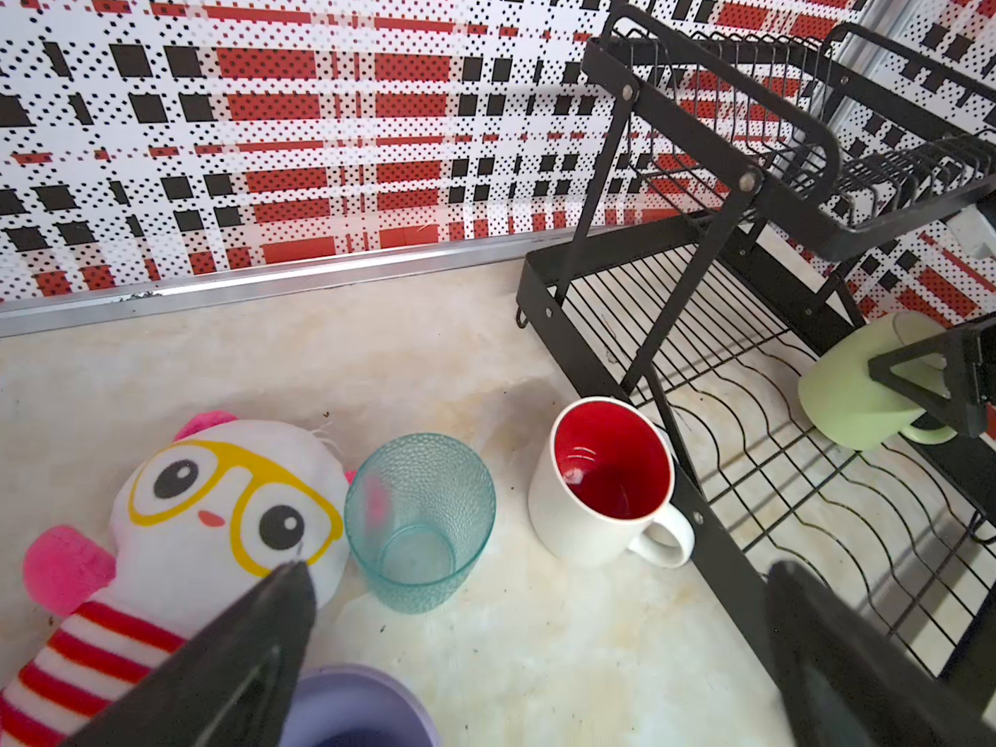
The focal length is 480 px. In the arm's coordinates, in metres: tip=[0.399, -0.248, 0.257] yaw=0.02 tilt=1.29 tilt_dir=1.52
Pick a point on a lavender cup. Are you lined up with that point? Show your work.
Lavender cup: pixel (356, 707)
Spot straight below the gripper: below the image
Gap right in the image ≈ -0.044 m
Gap up in the image ≈ 0.005 m
Image right, in the arm's axes = (cos(yaw), sin(yaw)) = (cos(0.02), sin(0.02)) = (1.000, 0.020)
Image up, in the arm's axes = (-sin(yaw), cos(yaw)) = (-0.020, 1.000)
Move = gap right × image right + gap up × image up = -0.044 × (1.000, 0.020) + 0.005 × (-0.020, 1.000) = (-0.044, 0.004) m
Goal = tip + move = (0.399, -0.248) + (-0.044, 0.004) = (0.355, -0.244) m
Length of the move = √((-0.044)² + 0.004²) = 0.044 m
Lined up (within 0.02 m)? 0.044 ≥ 0.02, so no
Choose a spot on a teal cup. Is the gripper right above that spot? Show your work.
Teal cup: pixel (421, 523)
Spot straight below the gripper: below the image
Gap right in the image ≈ -0.031 m
Gap up in the image ≈ 0.113 m
Image right, in the arm's axes = (cos(yaw), sin(yaw)) = (cos(0.02), sin(0.02)) = (1.000, 0.020)
Image up, in the arm's axes = (-sin(yaw), cos(yaw)) = (-0.020, 1.000)
Move = gap right × image right + gap up × image up = -0.031 × (1.000, 0.020) + 0.113 × (-0.020, 1.000) = (-0.033, 0.112) m
Goal = tip + move = (0.399, -0.248) + (-0.033, 0.112) = (0.366, -0.136) m
Length of the move = √((-0.033)² + 0.112²) = 0.117 m
Lined up (within 0.02 m)? 0.117 ≥ 0.02, so no
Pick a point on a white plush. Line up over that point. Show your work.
White plush: pixel (229, 507)
Spot straight below the gripper: below the image
Gap right in the image ≈ -0.124 m
Gap up in the image ≈ 0.079 m
Image right, in the arm's axes = (cos(yaw), sin(yaw)) = (cos(0.02), sin(0.02)) = (1.000, 0.020)
Image up, in the arm's axes = (-sin(yaw), cos(yaw)) = (-0.020, 1.000)
Move = gap right × image right + gap up × image up = -0.124 × (1.000, 0.020) + 0.079 × (-0.020, 1.000) = (-0.126, 0.077) m
Goal = tip + move = (0.399, -0.248) + (-0.126, 0.077) = (0.273, -0.171) m
Length of the move = √((-0.126)² + 0.077²) = 0.148 m
Lined up before moving (within 0.02 m)? 0.148 ≥ 0.02, so no
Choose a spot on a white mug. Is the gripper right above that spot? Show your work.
White mug: pixel (604, 479)
Spot straight below the gripper: below the image
Gap right in the image ≈ 0.104 m
Gap up in the image ≈ 0.154 m
Image right, in the arm's axes = (cos(yaw), sin(yaw)) = (cos(0.02), sin(0.02)) = (1.000, 0.020)
Image up, in the arm's axes = (-sin(yaw), cos(yaw)) = (-0.020, 1.000)
Move = gap right × image right + gap up × image up = 0.104 × (1.000, 0.020) + 0.154 × (-0.020, 1.000) = (0.101, 0.156) m
Goal = tip + move = (0.399, -0.248) + (0.101, 0.156) = (0.500, -0.092) m
Length of the move = √(0.101² + 0.156²) = 0.186 m
Lined up (within 0.02 m)? 0.186 ≥ 0.02, so no
